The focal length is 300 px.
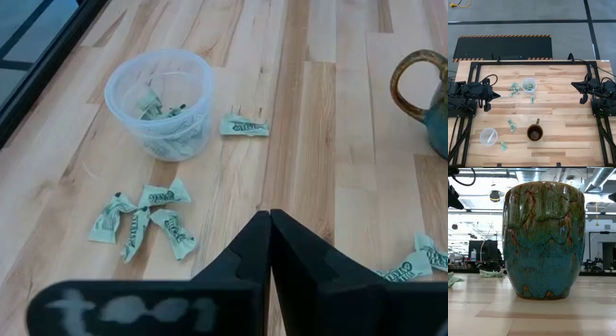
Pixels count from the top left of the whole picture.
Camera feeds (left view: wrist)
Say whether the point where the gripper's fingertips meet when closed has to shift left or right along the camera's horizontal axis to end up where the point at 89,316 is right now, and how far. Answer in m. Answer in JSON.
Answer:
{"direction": "left", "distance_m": 0.033}

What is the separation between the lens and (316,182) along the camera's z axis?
1.045ft

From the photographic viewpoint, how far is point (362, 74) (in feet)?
1.309

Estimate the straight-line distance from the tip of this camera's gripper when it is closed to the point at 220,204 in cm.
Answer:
20.9

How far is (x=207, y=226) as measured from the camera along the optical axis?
0.998 ft

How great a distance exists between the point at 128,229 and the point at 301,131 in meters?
0.221

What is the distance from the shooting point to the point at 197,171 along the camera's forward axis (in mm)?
339

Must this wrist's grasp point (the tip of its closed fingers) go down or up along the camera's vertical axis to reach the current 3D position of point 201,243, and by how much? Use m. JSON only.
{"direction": "down", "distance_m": 0.054}

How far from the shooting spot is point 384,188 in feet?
1.007

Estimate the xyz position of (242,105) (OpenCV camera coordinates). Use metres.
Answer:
(0.024, -0.079, 0.387)

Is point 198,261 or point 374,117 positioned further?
point 374,117

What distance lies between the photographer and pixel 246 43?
1.493 feet

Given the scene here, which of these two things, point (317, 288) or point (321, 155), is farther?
point (321, 155)

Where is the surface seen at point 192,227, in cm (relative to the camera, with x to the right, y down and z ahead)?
(-3.1, 5.9, 30.5)

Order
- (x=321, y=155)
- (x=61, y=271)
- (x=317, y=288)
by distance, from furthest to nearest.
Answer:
(x=321, y=155) → (x=61, y=271) → (x=317, y=288)

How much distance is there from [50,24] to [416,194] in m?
2.416

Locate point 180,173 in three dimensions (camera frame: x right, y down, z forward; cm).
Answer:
(-4.8, 0.6, 34.1)

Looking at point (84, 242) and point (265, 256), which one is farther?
point (84, 242)

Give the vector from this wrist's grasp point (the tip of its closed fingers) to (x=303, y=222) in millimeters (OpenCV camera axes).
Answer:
(62, 34, 188)

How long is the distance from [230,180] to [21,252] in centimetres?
21.9

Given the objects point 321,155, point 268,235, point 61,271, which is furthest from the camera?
point 321,155

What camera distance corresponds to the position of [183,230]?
29.9 centimetres

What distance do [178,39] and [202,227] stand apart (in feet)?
1.023

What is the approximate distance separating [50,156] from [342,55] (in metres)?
0.407

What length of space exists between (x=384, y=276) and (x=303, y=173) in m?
0.126

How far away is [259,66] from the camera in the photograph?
16.75 inches

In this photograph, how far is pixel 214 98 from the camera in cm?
39.8
